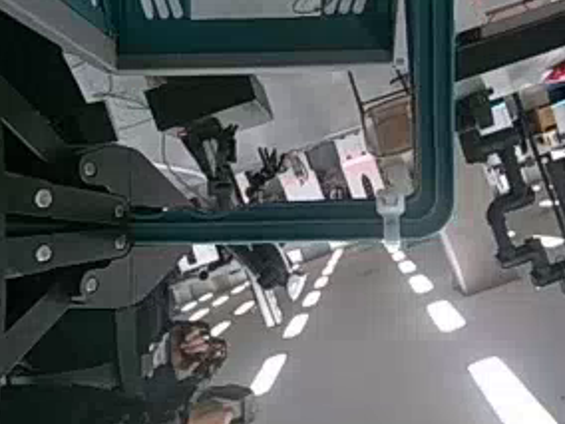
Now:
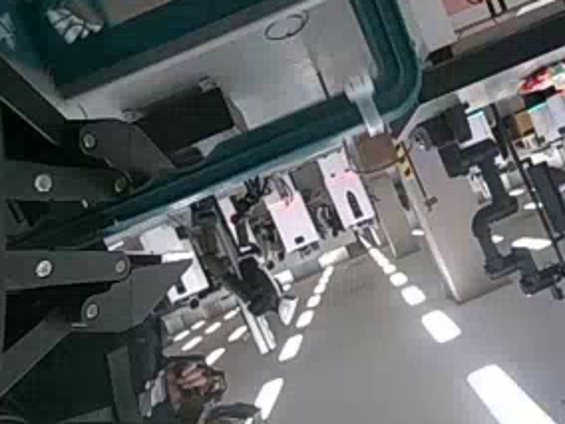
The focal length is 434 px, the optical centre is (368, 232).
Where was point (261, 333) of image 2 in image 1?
[268, 307]
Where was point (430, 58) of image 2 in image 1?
[459, 39]
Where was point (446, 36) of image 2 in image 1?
[477, 18]
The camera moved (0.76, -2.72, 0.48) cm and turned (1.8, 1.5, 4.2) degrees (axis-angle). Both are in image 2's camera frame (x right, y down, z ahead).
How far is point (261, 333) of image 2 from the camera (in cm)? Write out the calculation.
Match in image 1: (268, 307)
Lens distortion: small
Corrected for the turn = (268, 307) rotated by (-1.8, -1.5, -4.2) degrees = (262, 329)
Shift in y = 329 - 333 = -4 px, too small to triangulate
Depth by eye ≈ 252.9 cm
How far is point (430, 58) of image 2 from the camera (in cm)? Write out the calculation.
Match in image 1: (459, 39)
Lens distortion: small
Corrected for the turn = (459, 39) rotated by (-1.8, -1.5, -4.2) degrees = (432, 50)
Shift in y = 50 - 58 = -8 px, too small to triangulate
Depth by eye ≈ 138.6 cm
